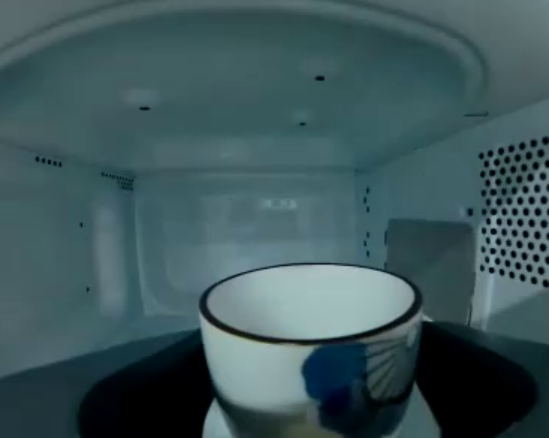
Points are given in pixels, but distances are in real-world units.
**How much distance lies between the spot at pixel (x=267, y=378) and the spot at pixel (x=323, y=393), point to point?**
19 mm.

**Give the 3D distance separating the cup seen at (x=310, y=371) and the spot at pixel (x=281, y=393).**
15 mm.

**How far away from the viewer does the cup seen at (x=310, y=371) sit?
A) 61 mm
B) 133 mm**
A) 61 mm

